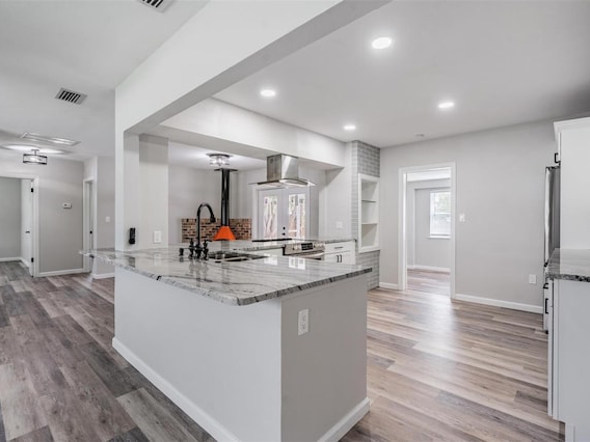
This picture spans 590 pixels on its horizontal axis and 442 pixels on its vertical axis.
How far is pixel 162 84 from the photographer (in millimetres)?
2305

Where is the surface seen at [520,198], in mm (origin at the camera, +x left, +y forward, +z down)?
(-3044, 4213, -302)

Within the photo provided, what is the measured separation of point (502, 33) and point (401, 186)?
3.35 meters

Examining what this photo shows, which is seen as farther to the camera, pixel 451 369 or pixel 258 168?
pixel 258 168

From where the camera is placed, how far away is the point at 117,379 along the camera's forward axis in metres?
2.40

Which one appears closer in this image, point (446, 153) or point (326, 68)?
point (326, 68)

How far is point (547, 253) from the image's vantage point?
10.8ft

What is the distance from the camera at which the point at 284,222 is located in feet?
22.5

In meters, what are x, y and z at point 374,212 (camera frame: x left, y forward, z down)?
(-1.43, 5.63, -0.16)

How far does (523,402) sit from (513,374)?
0.42 metres

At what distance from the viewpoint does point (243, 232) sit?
7.95 meters

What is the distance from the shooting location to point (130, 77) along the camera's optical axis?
2726mm

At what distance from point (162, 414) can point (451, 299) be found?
166 inches

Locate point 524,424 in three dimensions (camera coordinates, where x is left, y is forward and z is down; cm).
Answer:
(-136, 186, 121)

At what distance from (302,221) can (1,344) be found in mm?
4666

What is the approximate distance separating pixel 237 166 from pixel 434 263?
5394 millimetres

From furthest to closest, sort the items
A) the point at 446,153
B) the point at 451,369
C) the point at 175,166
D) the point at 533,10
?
the point at 175,166 > the point at 446,153 > the point at 451,369 > the point at 533,10

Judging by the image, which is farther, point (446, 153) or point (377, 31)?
point (446, 153)

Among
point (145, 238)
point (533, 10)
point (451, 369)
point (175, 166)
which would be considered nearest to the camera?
point (533, 10)

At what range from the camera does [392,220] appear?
216 inches

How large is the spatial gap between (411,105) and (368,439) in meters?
3.18

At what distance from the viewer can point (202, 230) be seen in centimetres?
815

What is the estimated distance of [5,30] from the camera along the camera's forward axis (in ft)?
6.89
